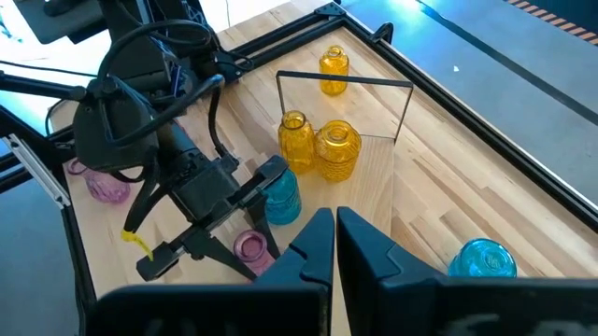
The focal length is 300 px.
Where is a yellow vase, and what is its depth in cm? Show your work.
Location: (337, 136)
Opposite edges: (315, 151), (359, 151)
Apparent span = 359 - 315 = 44 px
True span ≈ 6.5 cm
Depth = focal length * true span / apparent span = 300 * 6.5 / 44 = 44.3 cm
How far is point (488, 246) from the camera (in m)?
0.399
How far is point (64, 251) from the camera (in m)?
0.526
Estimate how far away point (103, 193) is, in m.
0.523
